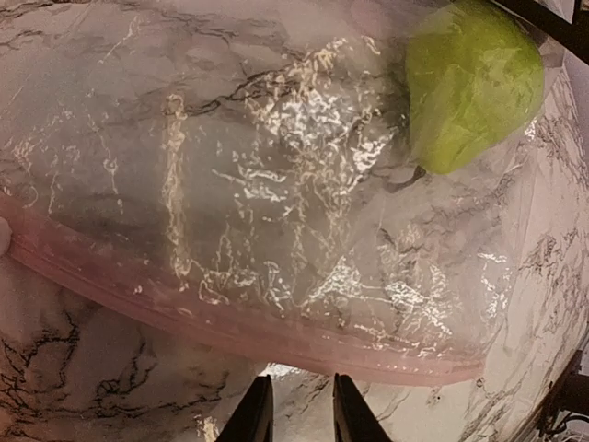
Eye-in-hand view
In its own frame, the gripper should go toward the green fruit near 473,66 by 74 mm right and 106 mm up.
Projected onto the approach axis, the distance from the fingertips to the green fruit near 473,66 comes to 64 mm.
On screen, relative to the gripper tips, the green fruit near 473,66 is higher.
